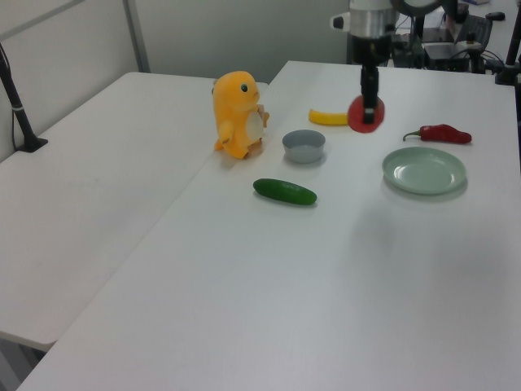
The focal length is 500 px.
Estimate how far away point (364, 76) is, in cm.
99.3
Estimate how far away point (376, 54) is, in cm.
95.4
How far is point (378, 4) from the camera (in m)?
0.902
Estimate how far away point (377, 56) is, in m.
0.956
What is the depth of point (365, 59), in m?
0.962
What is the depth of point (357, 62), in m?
0.975
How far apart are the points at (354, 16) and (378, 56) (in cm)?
8.8
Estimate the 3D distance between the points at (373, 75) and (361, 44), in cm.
6.5
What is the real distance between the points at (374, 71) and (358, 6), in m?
0.127
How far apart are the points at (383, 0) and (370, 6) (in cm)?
2.4
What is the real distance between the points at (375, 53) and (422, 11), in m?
0.148
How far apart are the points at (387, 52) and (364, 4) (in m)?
0.106
